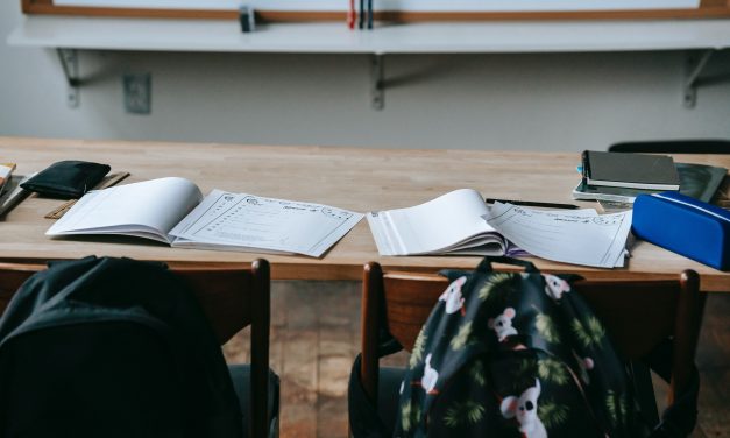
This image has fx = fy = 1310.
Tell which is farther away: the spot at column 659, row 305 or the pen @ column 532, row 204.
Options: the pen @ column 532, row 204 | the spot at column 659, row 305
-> the pen @ column 532, row 204
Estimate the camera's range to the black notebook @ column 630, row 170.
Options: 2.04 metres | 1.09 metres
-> 2.04 metres
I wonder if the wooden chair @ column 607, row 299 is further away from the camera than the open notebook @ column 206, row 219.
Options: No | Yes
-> No
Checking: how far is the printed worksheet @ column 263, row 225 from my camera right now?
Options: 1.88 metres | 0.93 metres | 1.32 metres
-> 1.88 metres
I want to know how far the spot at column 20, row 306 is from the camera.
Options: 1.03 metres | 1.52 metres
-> 1.52 metres
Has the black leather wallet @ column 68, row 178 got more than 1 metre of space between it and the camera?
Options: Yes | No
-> Yes
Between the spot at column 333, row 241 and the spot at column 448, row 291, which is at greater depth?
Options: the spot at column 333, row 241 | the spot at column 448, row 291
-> the spot at column 333, row 241
